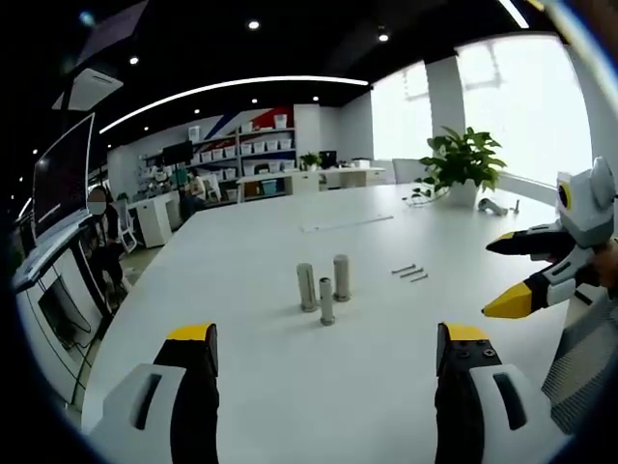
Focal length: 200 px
Pixel column 474, row 147 is at a depth of 0.64 m.
The distance between the lens and pixel column 188, row 209 is 3.17 m.
Pixel column 323, row 322 lies at roughly 0.24 m from the camera.
Of the pair pixel column 233, row 142 and pixel column 483, row 211, the one farther out is pixel column 233, row 142.
